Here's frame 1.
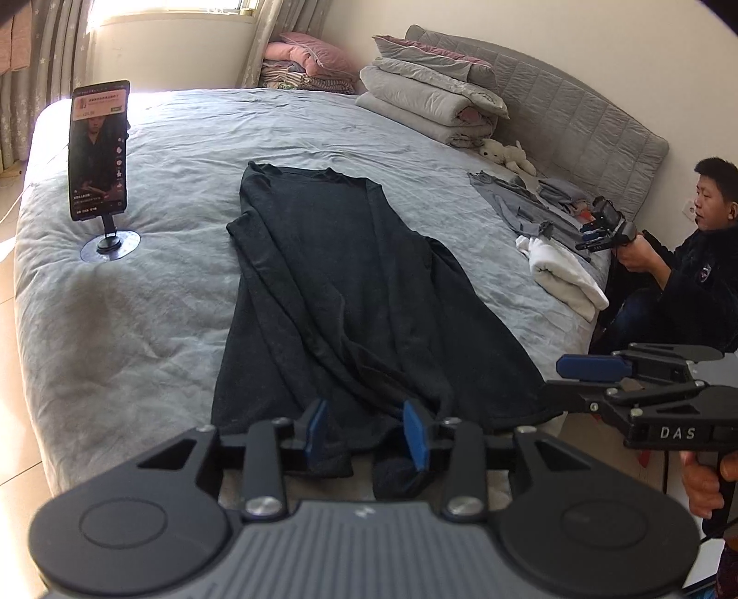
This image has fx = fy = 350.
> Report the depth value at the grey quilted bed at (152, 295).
about 29.6 cm
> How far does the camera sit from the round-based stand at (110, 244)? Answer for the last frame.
about 34.1 cm
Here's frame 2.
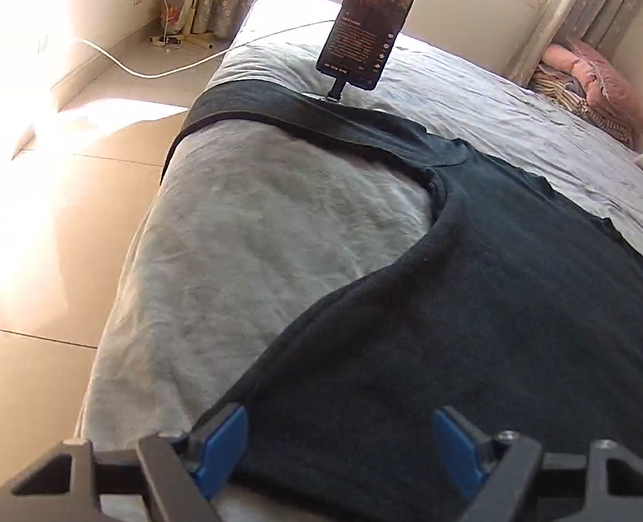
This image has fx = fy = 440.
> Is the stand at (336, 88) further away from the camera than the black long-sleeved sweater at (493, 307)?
yes
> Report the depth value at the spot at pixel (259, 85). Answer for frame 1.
about 202.8 cm
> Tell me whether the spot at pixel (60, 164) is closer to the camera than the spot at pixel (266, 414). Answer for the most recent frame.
no
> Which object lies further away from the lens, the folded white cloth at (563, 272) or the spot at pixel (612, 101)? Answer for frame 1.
the spot at pixel (612, 101)
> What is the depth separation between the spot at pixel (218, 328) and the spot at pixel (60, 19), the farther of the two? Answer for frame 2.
about 79.6 cm
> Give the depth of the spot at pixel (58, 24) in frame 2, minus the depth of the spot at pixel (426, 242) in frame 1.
47.5 cm
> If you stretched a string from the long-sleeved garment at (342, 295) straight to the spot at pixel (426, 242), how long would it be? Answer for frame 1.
about 19.8 cm
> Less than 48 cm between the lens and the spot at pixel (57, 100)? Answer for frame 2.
no
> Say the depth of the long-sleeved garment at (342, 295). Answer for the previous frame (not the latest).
about 38.5 cm
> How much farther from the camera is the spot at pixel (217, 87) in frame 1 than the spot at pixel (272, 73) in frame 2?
140.0 cm
